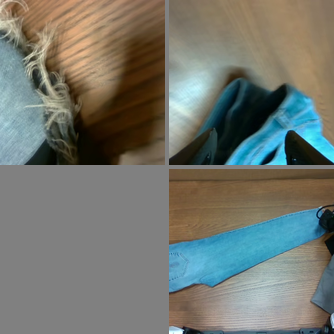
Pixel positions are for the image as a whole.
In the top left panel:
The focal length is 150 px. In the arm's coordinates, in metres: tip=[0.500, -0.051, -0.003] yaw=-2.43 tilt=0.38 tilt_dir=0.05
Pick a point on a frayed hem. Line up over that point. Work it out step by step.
Frayed hem: at (52, 99)
Going straight down, the gripper lands at: (66, 136)
Gap right in the image ≈ -0.010 m
Gap up in the image ≈ 0.023 m
Image right, in the arm's axes = (cos(yaw), sin(yaw)) = (cos(-2.43), sin(-2.43)) = (-0.757, -0.653)
Image up, in the arm's axes = (-sin(yaw), cos(yaw)) = (0.653, -0.757)
Move = gap right · image right + gap up · image up = -0.010 · (-0.757, -0.653) + 0.023 · (0.653, -0.757) = (0.023, -0.011) m
New position = tip + move = (0.500, -0.051) + (0.023, -0.011) = (0.523, -0.062) m
Length of the move = √(0.023² + (-0.011)²) = 0.025 m
Already lined up (within 0.02 m)? 0.025 ≥ 0.02, so no
